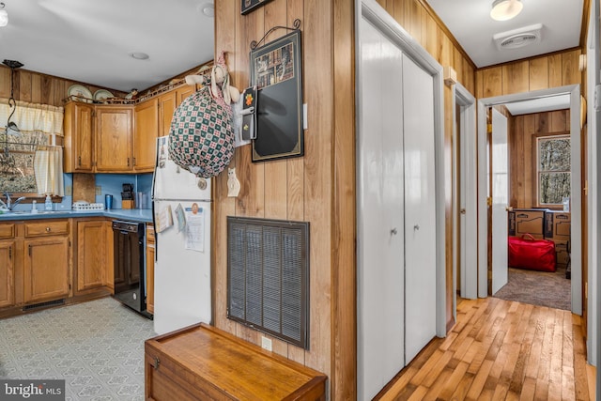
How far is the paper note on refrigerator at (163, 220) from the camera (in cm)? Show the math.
Edges: (162, 204), (164, 230)
Physical size: about 19.4 cm
Size in the image = sqrt((164 - 162)^2 + (230 - 204)^2) = 26 px
Focal length: about 340 px
Depth = focal length * physical size / size in the image = 340 * 19.4 / 26 = 253.7 cm
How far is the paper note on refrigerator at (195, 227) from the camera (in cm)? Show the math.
Edges: (194, 202), (195, 251)
Physical size: about 31.6 cm
Size in the image = sqrt((195 - 194)^2 + (251 - 202)^2) = 49 px
Depth = focal length * physical size / size in the image = 340 * 31.6 / 49 = 219.3 cm
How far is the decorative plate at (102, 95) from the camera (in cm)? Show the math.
Edges: (93, 98), (113, 95)
Physical size: about 26.0 cm
Size in the image = sqrt((113 - 93)^2 + (98 - 95)^2) = 20 px
Depth = focal length * physical size / size in the image = 340 * 26.0 / 20 = 442.0 cm
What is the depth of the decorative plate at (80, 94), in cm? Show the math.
Edges: (67, 90), (92, 95)
Physical size: about 31.4 cm
Size in the image = sqrt((92 - 67)^2 + (95 - 90)^2) = 25 px
Depth = focal length * physical size / size in the image = 340 * 31.4 / 25 = 427.0 cm
